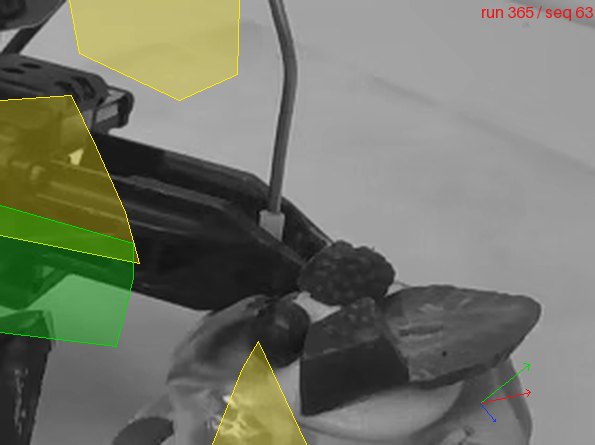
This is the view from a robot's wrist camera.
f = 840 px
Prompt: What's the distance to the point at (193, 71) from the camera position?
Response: 52.1 cm

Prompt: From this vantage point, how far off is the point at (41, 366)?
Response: 9.9 cm

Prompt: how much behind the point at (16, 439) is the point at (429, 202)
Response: 31.7 cm

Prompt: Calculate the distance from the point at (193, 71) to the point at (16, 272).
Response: 32.1 cm

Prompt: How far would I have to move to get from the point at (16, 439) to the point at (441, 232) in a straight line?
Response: 31.1 cm

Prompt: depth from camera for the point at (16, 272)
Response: 21.9 cm

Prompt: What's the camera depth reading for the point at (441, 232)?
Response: 38.3 cm

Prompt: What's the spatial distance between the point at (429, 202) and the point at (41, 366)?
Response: 32.0 cm

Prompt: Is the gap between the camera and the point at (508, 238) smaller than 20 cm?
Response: no

